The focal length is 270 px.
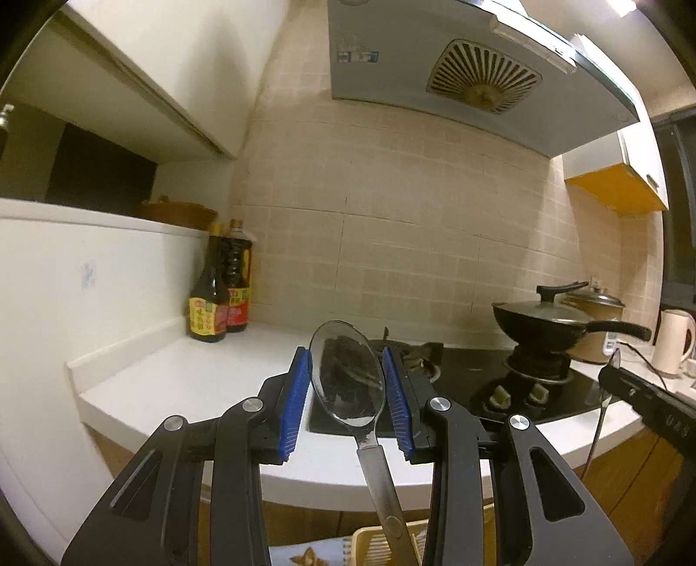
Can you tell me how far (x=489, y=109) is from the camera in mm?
664

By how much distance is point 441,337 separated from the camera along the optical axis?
0.829 meters

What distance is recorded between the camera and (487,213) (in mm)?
793

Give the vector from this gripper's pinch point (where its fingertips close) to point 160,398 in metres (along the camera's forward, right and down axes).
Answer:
(0.160, -0.268, 0.121)

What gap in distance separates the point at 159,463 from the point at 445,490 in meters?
0.075

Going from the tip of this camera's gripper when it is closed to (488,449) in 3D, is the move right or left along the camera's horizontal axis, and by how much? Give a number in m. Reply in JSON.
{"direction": "right", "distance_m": 0.042}

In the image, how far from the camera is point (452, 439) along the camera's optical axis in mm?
62

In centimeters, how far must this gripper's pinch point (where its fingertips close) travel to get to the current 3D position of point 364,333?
69.9

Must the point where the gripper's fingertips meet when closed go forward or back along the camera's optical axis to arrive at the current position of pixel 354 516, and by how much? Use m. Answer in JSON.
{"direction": "forward", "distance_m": 0.101}

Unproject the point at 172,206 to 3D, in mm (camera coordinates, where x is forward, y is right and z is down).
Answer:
(553, -446, -210)

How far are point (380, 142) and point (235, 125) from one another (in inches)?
18.13

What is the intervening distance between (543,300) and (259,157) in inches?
36.68

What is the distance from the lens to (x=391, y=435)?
31.1 cm

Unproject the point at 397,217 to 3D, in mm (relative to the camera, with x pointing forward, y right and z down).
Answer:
(788, 152, -218)

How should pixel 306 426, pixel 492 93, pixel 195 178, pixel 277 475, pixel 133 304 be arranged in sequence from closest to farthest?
pixel 277 475
pixel 306 426
pixel 133 304
pixel 492 93
pixel 195 178

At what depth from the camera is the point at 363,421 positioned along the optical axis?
113 millimetres

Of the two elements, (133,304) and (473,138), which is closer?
(133,304)

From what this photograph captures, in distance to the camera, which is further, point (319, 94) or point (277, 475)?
point (319, 94)

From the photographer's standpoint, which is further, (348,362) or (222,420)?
(348,362)

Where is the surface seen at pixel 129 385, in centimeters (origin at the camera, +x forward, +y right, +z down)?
(28.7, -33.4, 14.8)

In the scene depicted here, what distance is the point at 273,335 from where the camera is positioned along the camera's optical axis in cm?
68.5

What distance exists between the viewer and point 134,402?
0.257 metres

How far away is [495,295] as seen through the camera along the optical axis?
822 mm

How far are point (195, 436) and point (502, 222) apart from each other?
0.976 metres

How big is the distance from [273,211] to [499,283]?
2.560 ft

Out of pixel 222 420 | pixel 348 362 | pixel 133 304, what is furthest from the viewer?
pixel 133 304

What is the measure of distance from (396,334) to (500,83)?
83.4cm
